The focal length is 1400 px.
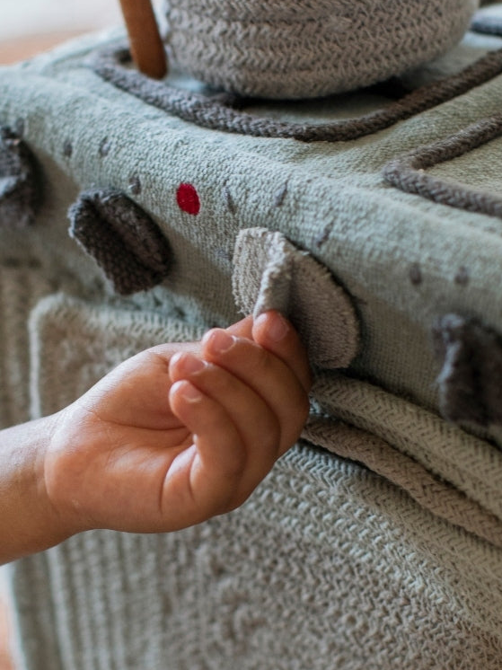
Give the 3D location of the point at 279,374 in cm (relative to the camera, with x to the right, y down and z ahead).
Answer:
(1, 1, 52)

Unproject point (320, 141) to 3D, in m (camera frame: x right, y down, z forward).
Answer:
(0.03, -0.07, 0.55)

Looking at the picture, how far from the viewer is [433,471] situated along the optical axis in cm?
51

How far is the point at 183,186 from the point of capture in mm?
543

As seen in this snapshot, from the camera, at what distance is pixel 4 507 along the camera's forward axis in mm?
592

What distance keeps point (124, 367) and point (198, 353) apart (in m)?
0.06

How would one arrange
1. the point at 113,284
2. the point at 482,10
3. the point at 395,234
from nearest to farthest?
the point at 395,234 → the point at 113,284 → the point at 482,10

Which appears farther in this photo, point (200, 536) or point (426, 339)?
point (200, 536)

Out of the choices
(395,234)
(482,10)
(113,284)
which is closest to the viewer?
(395,234)

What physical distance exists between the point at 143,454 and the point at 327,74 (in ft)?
0.57

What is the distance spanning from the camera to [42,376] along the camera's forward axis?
654 millimetres

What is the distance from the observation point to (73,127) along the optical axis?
58cm

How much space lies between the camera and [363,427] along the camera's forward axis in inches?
21.2

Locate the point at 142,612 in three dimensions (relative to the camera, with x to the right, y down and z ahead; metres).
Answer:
(-0.05, 0.14, 0.68)

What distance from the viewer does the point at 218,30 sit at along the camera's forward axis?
59 centimetres

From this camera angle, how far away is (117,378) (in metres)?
0.56

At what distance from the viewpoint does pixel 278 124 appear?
56cm

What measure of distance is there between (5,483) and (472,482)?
209 millimetres

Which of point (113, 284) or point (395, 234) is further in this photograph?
point (113, 284)

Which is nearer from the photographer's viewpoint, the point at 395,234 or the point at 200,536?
the point at 395,234

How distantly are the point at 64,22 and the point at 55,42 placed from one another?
72 millimetres

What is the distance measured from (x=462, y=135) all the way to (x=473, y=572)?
17 cm
